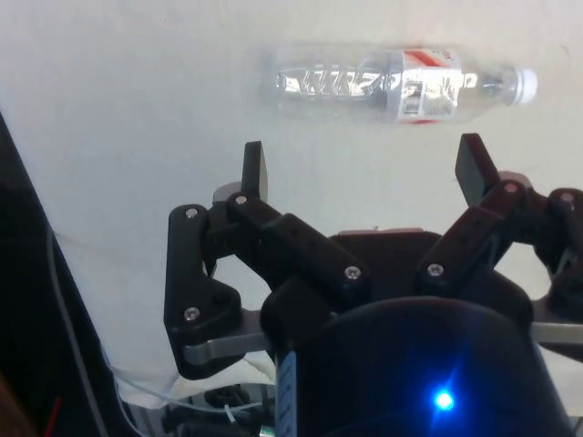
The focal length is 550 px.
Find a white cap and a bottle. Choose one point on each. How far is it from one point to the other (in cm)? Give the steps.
White cap: pixel (526, 84), depth: about 47.8 cm
Bottle: pixel (352, 82), depth: about 46.7 cm
Difference in the image plane: about 15.0 cm
Depth difference = 47.8 - 46.7 = 1.1 cm
Total distance = sqrt(difference in the image plane^2 + depth difference^2) = sqrt(15.0^2 + 1.1^2) = 15.0 cm
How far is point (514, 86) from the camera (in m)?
0.480
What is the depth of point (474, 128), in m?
0.558
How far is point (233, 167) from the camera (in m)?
0.588
